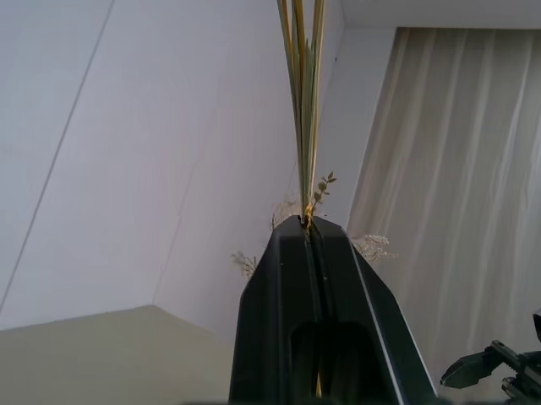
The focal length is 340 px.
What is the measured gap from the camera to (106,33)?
615mm

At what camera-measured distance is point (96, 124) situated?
2.114 feet

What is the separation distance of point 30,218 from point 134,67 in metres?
0.360

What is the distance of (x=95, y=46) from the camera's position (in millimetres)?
602

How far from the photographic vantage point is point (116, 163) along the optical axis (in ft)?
2.331

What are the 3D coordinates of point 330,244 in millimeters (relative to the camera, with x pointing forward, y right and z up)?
(73, 13, -8)

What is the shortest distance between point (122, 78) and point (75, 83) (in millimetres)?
104

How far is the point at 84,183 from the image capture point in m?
0.653

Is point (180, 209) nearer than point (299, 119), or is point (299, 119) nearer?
point (299, 119)

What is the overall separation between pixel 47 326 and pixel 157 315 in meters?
0.290

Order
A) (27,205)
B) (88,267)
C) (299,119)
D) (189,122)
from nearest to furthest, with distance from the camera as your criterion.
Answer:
(299,119) < (27,205) < (88,267) < (189,122)

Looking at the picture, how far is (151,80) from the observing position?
73.7cm

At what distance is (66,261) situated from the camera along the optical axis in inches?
25.82

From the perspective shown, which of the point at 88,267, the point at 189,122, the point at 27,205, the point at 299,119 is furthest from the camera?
the point at 189,122

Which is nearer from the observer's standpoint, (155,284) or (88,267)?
(88,267)

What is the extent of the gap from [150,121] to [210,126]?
9.32 inches

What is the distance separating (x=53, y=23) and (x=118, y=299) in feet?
1.971

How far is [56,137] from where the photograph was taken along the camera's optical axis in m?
0.581

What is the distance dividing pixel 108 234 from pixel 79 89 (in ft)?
1.015

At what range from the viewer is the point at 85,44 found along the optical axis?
0.585 m

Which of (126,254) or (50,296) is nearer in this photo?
(50,296)

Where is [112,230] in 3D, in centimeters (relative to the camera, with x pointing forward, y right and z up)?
(74.8, -35.8, -5.7)

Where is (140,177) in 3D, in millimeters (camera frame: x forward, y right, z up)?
(787, -309, 67)
